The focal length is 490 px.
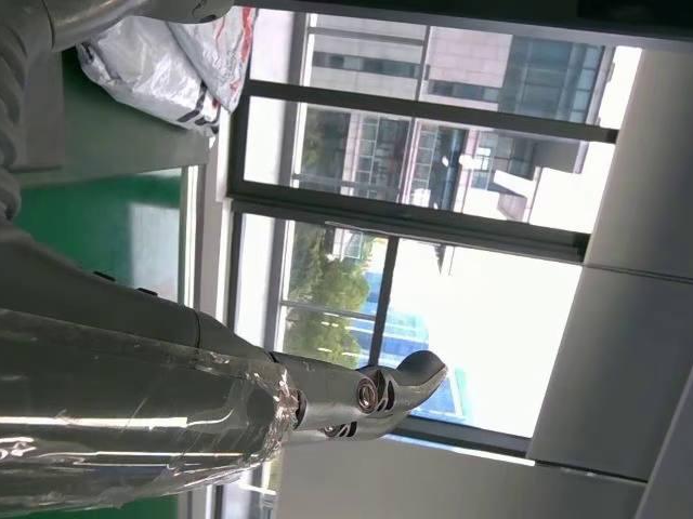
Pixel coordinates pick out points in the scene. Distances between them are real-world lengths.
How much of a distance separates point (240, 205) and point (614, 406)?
2433 mm

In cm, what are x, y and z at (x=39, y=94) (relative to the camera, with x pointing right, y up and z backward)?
(-26.1, 14.1, -40.3)

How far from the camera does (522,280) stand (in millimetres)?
2776

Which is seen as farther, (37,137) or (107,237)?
(107,237)

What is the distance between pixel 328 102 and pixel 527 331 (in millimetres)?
1744

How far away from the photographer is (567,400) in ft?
9.265

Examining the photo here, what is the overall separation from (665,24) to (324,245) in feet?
8.678

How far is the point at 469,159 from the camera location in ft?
8.882

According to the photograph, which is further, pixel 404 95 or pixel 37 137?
pixel 404 95

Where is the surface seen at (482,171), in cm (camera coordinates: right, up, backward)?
(75.4, 49.1, -270.9)

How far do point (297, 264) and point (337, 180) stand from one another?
0.581 m

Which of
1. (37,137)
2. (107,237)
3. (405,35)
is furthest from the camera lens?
(405,35)

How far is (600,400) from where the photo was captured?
9.112 ft

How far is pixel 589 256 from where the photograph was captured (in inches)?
102.73

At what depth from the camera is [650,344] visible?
103.89 inches

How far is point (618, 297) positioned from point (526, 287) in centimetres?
46.7

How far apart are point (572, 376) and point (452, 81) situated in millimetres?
1787

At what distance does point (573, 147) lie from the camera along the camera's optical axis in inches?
101.60

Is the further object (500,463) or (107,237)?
(500,463)

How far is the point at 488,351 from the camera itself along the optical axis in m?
2.920

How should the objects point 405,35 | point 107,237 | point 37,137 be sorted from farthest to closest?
point 405,35, point 107,237, point 37,137

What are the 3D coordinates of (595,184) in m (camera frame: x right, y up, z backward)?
(1.324, 0.402, -2.602)

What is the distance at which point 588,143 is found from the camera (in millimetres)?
2555
